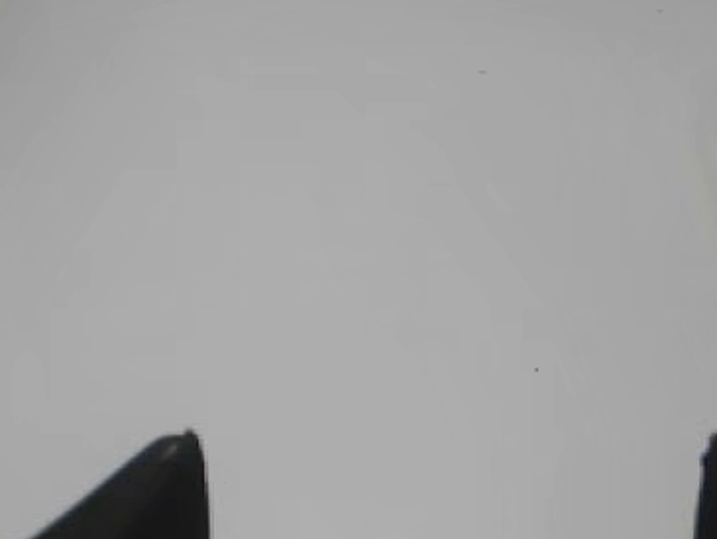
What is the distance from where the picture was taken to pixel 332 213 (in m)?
0.500

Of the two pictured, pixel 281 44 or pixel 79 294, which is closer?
pixel 79 294

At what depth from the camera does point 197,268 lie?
18.91 inches

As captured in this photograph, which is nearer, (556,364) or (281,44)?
(556,364)

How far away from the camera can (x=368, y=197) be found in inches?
19.92

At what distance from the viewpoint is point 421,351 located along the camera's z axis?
43.8 centimetres

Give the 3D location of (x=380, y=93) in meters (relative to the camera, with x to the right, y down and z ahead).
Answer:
(0.013, -0.103, 0.563)

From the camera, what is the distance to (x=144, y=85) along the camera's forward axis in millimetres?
579

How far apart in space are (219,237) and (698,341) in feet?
0.780

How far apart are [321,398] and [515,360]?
88 mm

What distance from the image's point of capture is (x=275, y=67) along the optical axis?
58.3cm

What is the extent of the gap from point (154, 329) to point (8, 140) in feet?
0.556

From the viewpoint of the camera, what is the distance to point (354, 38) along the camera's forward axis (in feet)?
1.971

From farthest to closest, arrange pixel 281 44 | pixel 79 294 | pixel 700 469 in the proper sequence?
pixel 281 44, pixel 79 294, pixel 700 469

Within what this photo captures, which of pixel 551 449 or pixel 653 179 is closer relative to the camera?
pixel 551 449

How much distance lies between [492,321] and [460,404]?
1.88 inches

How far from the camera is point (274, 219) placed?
19.67 inches

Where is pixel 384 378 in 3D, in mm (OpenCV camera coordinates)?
(11, 48, 429)

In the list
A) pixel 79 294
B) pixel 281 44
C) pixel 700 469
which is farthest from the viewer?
pixel 281 44

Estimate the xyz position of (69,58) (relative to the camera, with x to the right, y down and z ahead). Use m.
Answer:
(-0.175, -0.129, 0.602)

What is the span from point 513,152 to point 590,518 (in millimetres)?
217

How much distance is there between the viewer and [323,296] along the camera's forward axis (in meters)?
0.464

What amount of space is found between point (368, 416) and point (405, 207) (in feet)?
0.419
